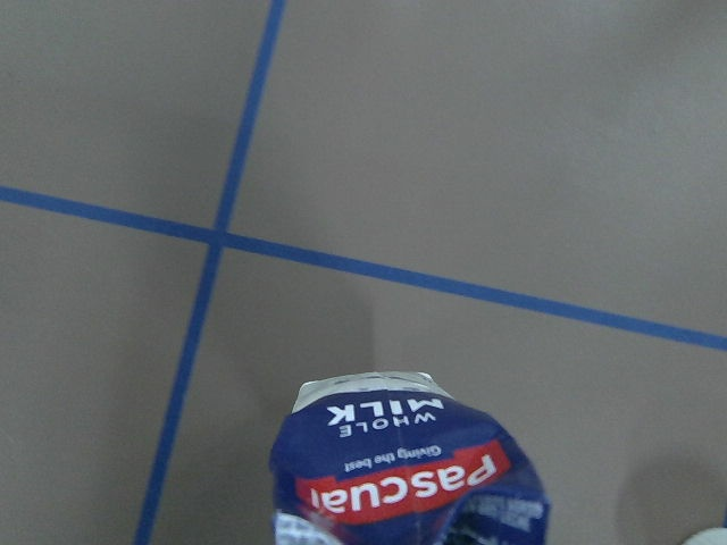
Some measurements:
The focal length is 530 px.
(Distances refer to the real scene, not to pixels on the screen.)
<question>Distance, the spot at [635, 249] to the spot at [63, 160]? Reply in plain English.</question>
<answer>39.9 cm</answer>
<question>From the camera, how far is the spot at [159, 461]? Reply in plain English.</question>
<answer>It's about 35.0 cm away.</answer>
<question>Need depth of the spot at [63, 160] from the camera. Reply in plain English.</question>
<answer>Around 35.6 cm.</answer>
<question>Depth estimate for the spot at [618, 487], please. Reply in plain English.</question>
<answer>Around 36.6 cm.</answer>
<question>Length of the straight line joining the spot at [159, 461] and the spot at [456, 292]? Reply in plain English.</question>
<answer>Roughly 22.9 cm.</answer>
